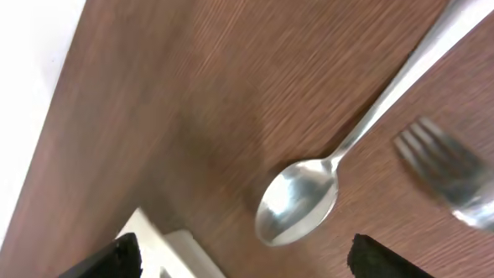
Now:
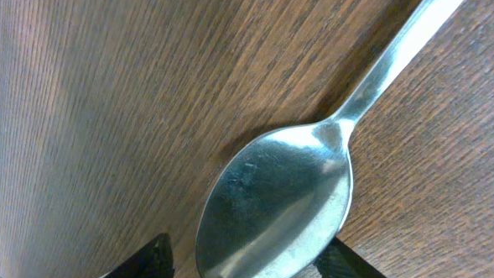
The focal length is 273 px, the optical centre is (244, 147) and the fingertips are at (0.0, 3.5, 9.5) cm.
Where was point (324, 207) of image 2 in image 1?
[321, 201]
